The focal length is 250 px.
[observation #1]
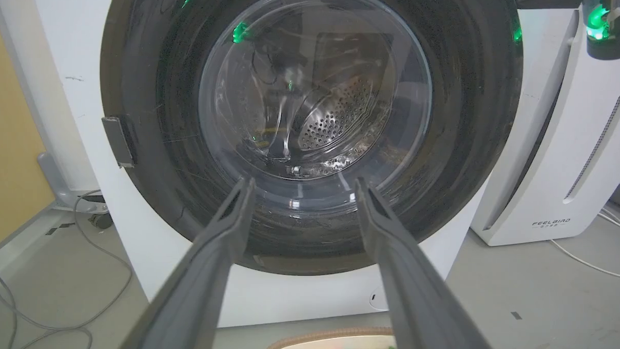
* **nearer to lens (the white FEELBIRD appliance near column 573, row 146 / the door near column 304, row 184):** the door
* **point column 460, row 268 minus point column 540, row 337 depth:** 18 cm
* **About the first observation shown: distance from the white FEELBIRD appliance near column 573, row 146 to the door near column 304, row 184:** 71 cm
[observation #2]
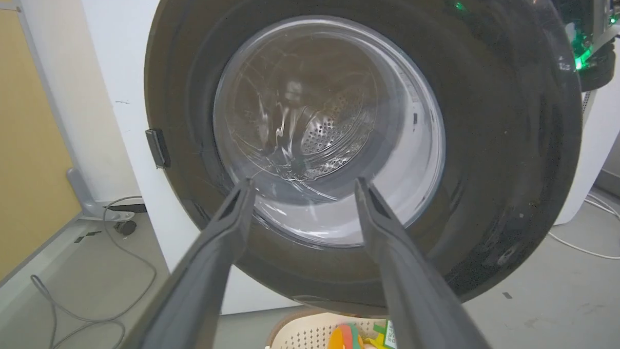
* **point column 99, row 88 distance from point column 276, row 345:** 95 cm
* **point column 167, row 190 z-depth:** 44 cm
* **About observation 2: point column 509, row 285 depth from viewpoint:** 69 cm
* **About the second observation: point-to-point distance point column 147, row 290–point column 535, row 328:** 102 cm
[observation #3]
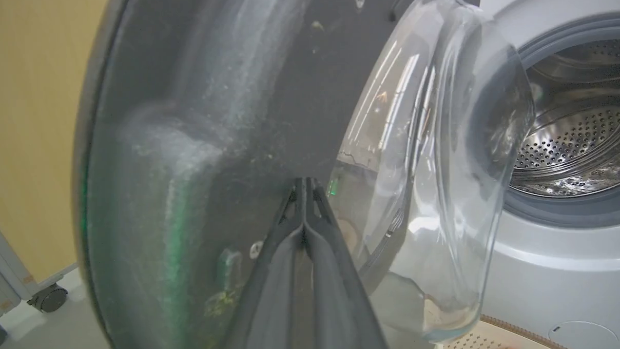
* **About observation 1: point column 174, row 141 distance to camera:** 31 cm
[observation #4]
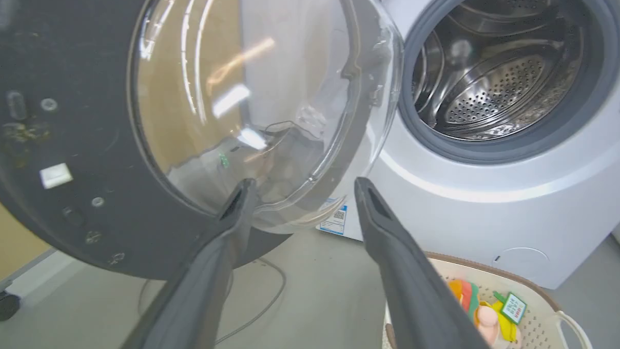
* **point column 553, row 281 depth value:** 57 cm
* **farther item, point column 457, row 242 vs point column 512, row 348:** point column 457, row 242
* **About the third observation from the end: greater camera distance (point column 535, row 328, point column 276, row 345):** point column 535, row 328
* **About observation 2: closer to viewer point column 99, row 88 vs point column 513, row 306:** point column 513, row 306
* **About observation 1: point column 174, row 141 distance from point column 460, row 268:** 81 cm
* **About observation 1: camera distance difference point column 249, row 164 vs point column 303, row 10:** 10 cm
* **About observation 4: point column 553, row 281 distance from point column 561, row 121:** 40 cm
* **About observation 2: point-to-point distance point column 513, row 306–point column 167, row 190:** 86 cm
